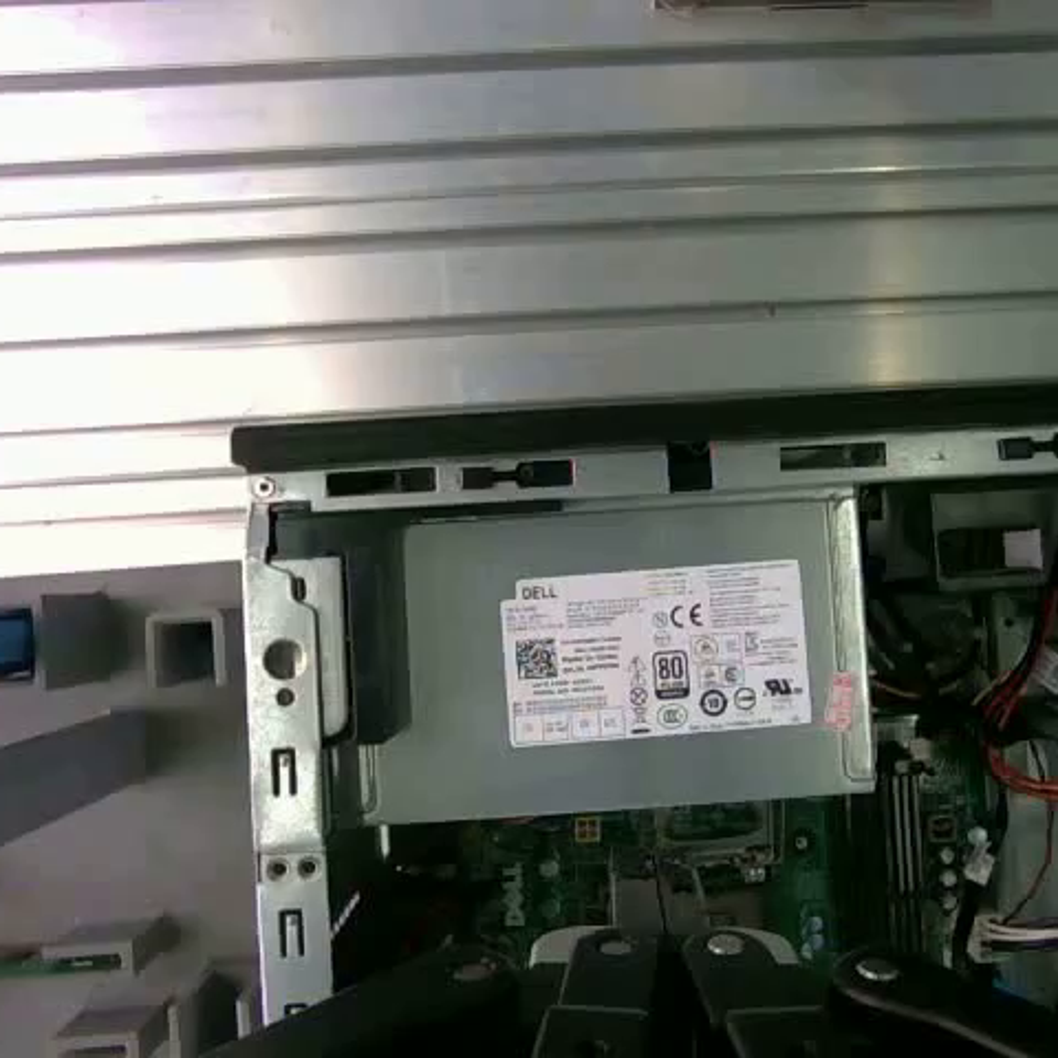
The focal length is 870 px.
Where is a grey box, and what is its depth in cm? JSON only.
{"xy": [629, 662], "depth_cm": 22.2}
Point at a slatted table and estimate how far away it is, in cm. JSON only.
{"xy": [607, 201], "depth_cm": 38.5}
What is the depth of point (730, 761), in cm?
22.2
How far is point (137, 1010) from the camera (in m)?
0.354
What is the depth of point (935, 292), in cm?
38.6
